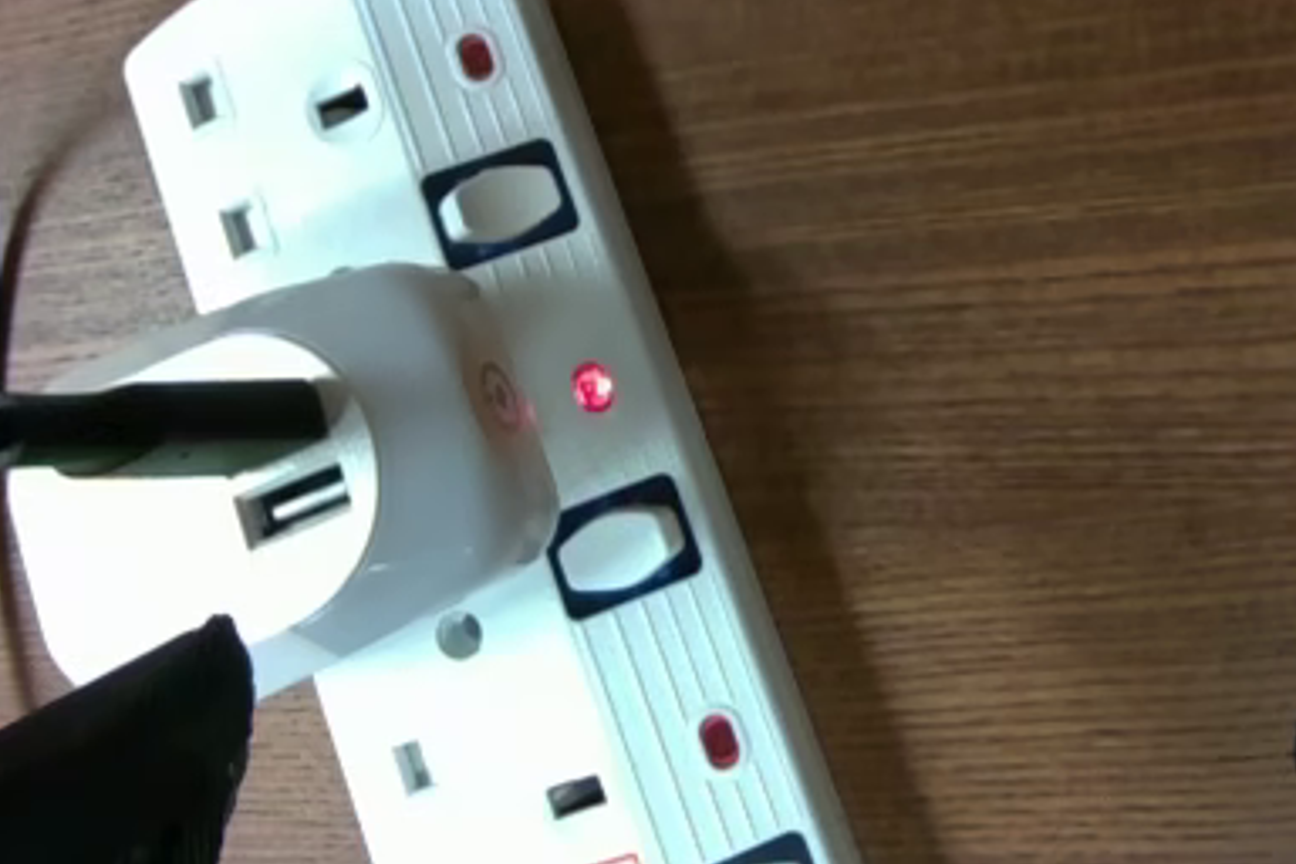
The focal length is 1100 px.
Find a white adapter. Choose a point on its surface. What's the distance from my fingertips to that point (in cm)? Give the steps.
Where the fingertips would meet: at (774, 689), depth ≈ 9.5 cm
White adapter: at (325, 545), depth ≈ 12.8 cm
Ahead = object depth - fingertip depth = 12.8 - 9.5 = 3.3 cm
Right of the fingertips ≈ -5.3 cm
Down from the fingertips ≈ -0.5 cm
Distance = √(ahead² + right² + down²) = √(3.3² + (-5.3)² + (-0.5)²) = 6.3 cm
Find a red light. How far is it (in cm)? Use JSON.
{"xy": [595, 379], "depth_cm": 16.5}
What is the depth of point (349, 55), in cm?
16.9
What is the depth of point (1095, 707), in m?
0.165
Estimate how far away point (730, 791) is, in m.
0.156
